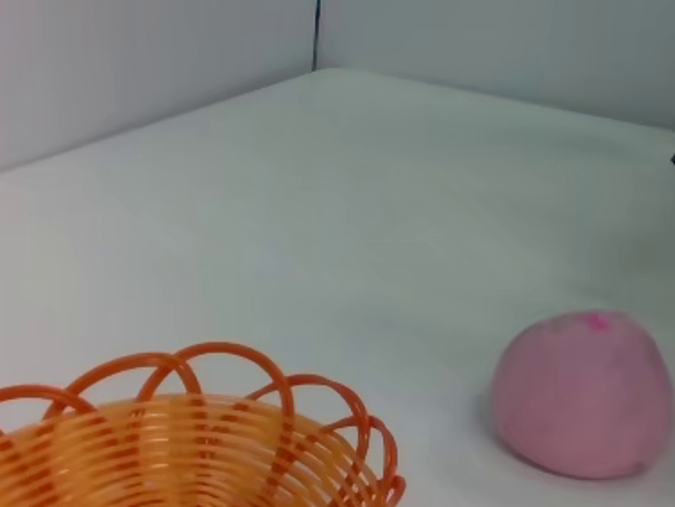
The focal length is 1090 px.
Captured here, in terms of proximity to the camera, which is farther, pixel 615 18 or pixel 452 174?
pixel 615 18

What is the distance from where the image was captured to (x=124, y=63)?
0.654 m

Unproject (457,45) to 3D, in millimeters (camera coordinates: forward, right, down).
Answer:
(833, 92, -160)

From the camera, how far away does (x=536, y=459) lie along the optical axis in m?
0.357

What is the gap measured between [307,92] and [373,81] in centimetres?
6.9

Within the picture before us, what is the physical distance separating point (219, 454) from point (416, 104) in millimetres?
505

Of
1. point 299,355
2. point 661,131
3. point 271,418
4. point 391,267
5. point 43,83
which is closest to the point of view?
point 271,418

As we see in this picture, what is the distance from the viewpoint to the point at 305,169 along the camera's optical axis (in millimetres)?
638

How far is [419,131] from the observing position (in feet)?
2.391

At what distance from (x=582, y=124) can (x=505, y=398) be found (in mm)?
453

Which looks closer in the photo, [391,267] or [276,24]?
[391,267]

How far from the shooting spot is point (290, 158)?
25.73 inches

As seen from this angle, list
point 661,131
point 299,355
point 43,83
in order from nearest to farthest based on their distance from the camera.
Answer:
point 299,355
point 43,83
point 661,131

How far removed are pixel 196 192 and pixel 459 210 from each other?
0.464ft

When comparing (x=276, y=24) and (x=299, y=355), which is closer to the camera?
(x=299, y=355)

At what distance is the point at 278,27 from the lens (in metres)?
0.806

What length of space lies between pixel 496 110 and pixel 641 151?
0.120m

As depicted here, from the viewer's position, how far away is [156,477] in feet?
1.049

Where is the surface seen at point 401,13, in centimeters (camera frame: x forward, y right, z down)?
(84.0, 5.0, -18.5)

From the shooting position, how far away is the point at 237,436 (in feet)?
1.080

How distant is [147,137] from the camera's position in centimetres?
67.0

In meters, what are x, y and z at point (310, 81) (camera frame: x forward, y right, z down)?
(0.833, -0.020, -0.131)

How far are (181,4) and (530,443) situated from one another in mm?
431
